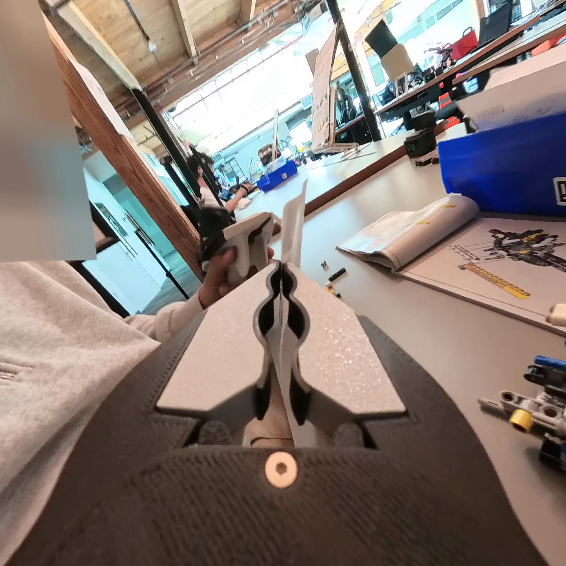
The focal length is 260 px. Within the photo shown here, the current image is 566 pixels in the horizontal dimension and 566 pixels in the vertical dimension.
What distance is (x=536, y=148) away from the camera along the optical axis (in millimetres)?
243

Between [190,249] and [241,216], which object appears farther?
[190,249]

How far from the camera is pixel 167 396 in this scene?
2.61 inches

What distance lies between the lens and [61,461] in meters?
0.163

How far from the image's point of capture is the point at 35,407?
166 millimetres

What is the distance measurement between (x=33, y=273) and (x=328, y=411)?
326mm

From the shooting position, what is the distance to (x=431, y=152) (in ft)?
2.169

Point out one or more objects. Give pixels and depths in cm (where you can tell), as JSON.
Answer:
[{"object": "sheet", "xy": [293, 224], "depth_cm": 14.3}, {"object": "partly built lego model", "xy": [561, 405]}]

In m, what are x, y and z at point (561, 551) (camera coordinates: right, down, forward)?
(0.114, 0.110, 0.107)

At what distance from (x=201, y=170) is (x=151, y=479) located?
1.749 meters

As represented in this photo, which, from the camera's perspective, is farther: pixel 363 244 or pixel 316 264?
pixel 316 264

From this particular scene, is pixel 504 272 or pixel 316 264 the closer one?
pixel 504 272

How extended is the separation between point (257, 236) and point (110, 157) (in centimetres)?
187.3

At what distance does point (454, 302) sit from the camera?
0.246 meters

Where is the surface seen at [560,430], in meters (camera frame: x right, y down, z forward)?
(0.116, 0.062, 0.110)

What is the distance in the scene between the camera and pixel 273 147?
2542 mm

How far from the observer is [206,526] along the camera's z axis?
4.2cm

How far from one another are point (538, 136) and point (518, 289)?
0.138m
